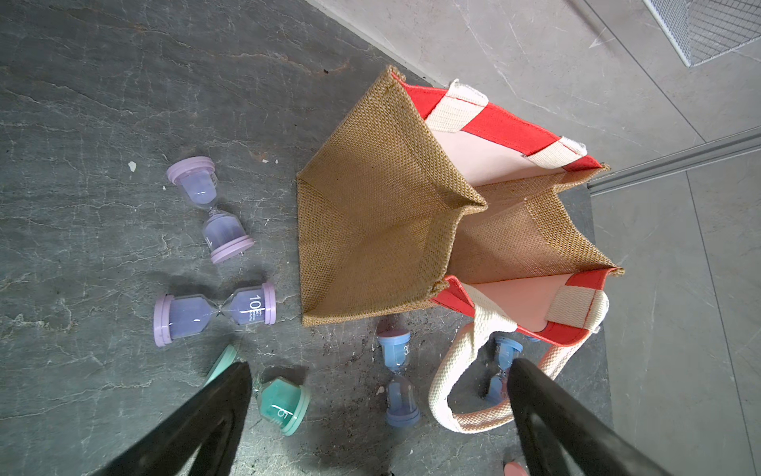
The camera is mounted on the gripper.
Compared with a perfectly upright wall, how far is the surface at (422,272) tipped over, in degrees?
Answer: 4°.
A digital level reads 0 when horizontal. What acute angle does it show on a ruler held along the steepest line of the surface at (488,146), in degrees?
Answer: 87°.
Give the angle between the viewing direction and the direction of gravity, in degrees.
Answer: 30°.
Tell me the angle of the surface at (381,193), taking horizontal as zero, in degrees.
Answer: 89°.
